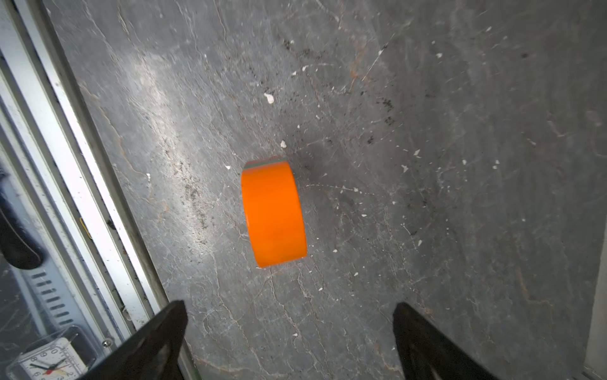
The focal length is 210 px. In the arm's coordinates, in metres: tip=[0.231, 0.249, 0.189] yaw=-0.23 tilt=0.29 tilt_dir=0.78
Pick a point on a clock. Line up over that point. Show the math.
Clock: at (60, 358)
Spot straight below the gripper: (283, 262)
Gap right in the image ≈ -0.254 m
Gap up in the image ≈ -0.170 m
Image right, in the arm's axes = (cos(yaw), sin(yaw)) = (cos(-0.23), sin(-0.23)) = (0.974, -0.228)
Image up, in the arm's axes = (-sin(yaw), cos(yaw)) = (0.228, 0.974)
Move = gap right · image right + gap up · image up = -0.254 · (0.974, -0.228) + (-0.170) · (0.228, 0.974) = (-0.286, -0.108) m
Goal = tip + move = (0.231, 0.249) + (-0.286, -0.108) = (-0.055, 0.141) m
Distance to move = √((-0.286)² + (-0.108)²) = 0.306 m
Lined up before the move (within 0.02 m)? 0.306 ≥ 0.02, so no
